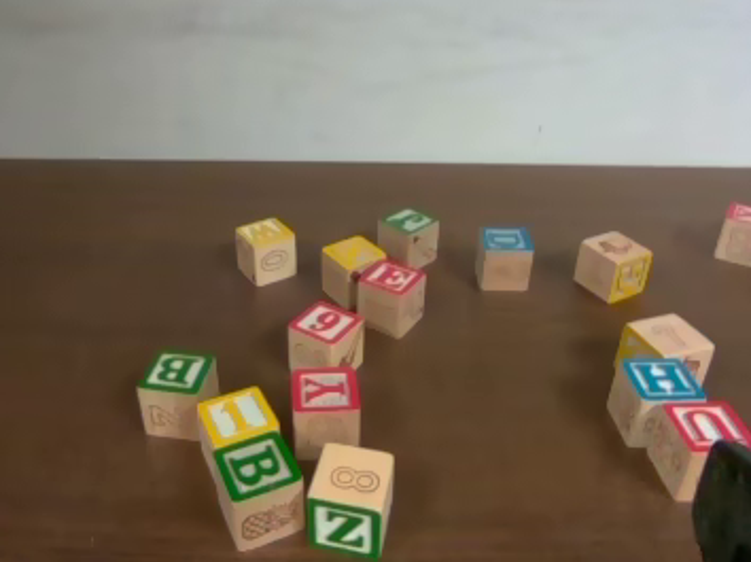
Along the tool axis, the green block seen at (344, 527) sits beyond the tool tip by 12.3 centimeters.
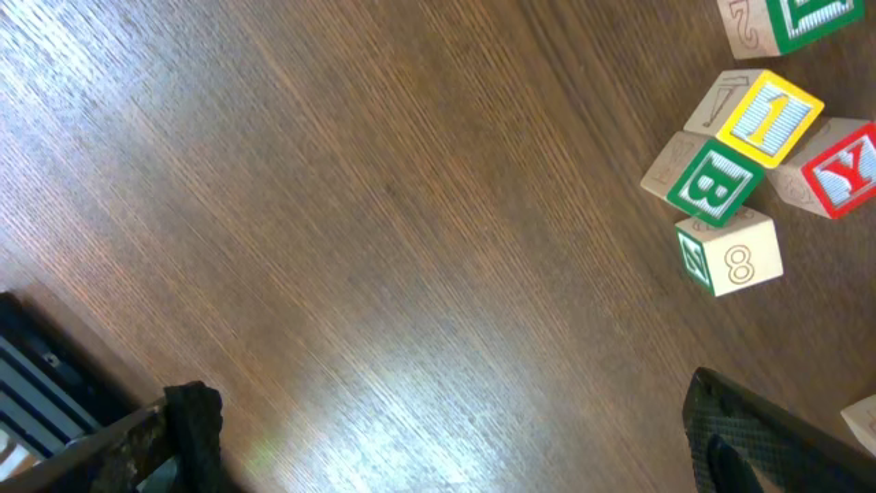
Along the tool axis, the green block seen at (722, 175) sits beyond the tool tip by 11.0 centimeters.
